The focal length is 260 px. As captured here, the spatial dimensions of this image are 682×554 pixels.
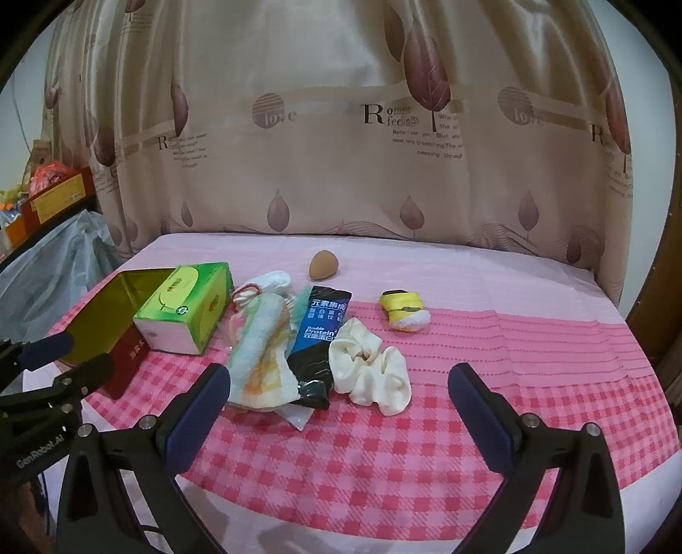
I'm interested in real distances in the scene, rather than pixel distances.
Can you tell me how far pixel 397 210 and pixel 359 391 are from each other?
375mm

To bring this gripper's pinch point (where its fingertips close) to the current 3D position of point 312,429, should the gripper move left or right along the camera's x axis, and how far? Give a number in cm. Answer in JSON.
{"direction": "left", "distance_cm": 2.5}

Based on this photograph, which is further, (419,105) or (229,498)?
(419,105)

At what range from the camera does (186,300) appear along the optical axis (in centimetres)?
27.9

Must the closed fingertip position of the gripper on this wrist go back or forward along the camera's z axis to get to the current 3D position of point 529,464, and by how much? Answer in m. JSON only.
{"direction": "back", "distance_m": 0.086}

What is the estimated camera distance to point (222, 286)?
347 mm

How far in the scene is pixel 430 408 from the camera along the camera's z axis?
0.227 metres

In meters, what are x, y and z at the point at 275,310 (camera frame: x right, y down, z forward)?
(-0.062, 0.021, 0.247)

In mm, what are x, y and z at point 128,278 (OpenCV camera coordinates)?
(-414, -20, 395)

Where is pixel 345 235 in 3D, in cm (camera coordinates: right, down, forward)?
(1.4, -11.3, 55.5)

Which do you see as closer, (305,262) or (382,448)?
(382,448)

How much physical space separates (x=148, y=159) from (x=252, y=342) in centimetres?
69.7

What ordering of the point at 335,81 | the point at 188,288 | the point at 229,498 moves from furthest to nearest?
the point at 335,81, the point at 188,288, the point at 229,498

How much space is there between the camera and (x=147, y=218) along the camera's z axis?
61.6cm

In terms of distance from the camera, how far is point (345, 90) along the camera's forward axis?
0.384 m

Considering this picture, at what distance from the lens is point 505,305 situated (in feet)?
1.140

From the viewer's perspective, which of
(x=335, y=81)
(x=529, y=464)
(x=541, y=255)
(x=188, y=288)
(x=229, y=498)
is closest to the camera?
(x=529, y=464)

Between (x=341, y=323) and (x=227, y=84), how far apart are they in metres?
0.541

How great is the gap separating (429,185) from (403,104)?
154mm

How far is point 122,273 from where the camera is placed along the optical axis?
387mm

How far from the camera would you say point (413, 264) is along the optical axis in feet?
1.489

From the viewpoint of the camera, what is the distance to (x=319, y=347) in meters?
0.245

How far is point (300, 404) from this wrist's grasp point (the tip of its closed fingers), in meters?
0.095

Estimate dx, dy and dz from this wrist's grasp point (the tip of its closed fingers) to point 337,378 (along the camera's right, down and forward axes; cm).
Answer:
(-0.3, 4.2, 9.1)

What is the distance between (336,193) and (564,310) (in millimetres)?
481

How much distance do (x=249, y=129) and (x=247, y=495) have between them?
592 mm
